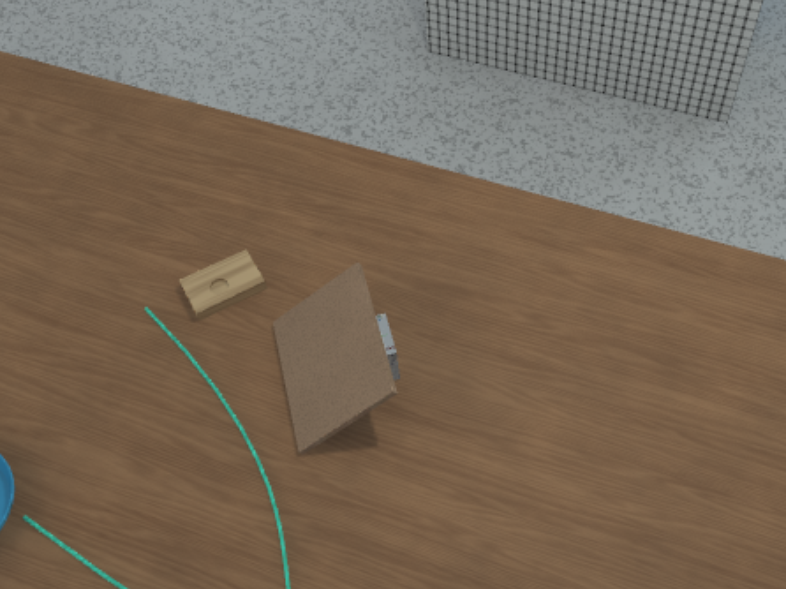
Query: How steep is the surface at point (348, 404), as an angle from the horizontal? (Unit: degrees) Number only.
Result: 35
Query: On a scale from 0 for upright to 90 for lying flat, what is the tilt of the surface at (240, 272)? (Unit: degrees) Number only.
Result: 90
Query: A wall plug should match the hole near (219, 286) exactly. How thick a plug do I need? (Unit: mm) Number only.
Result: 18
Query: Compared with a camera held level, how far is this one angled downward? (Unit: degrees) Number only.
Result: 55
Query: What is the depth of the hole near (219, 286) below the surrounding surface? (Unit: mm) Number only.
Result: 4
